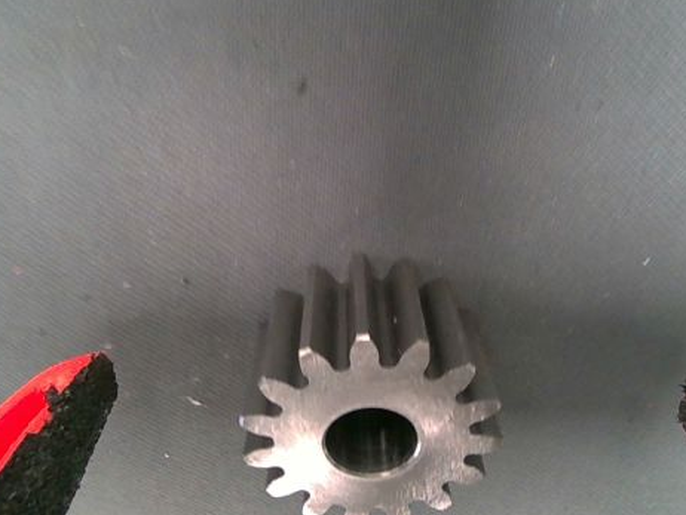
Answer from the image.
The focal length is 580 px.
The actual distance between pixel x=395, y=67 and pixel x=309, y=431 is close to 5.6 cm.
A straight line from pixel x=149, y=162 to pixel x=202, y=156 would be 0.9 cm long.
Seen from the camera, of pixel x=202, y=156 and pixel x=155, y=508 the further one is pixel x=155, y=508.
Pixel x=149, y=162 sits 9.2 cm from the camera.
